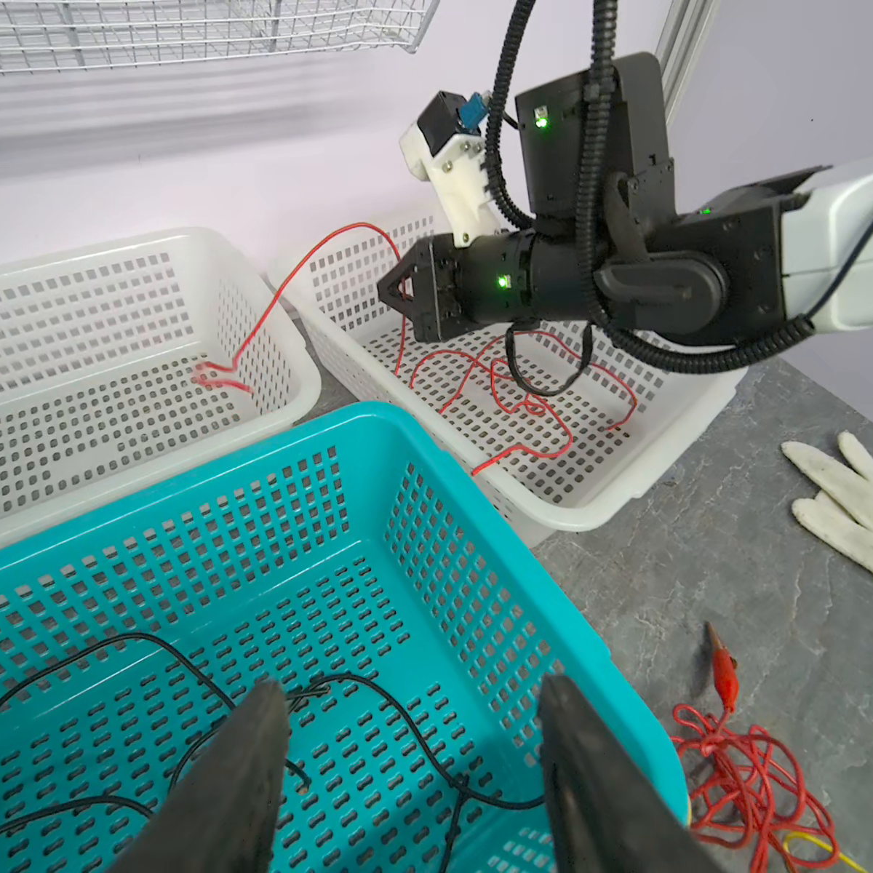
**Question:** Which vertical edge of the frame is the closest one to the white perforated plastic basket near (611, 499), left or right?
**Answer:** right

**Question:** If only the left half of the picture were blacked out, would the white perforated plastic basket near (611, 499) be mostly blacked out too?
**Answer:** no

